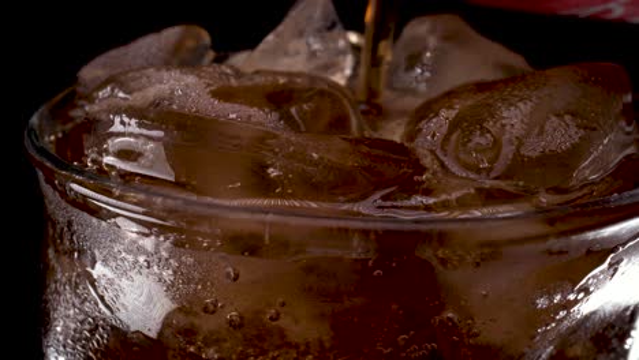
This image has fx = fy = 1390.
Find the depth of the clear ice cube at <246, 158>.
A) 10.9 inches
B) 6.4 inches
B) 6.4 inches
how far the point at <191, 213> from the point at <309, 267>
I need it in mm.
14 millimeters
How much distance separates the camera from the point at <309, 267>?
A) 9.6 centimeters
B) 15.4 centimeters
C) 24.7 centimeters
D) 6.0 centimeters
B) 15.4 centimeters
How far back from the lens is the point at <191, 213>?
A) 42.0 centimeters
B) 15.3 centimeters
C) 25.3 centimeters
B) 15.3 centimeters
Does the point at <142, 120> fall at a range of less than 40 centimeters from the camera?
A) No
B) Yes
B) Yes
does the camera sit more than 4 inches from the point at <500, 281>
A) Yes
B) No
A) Yes
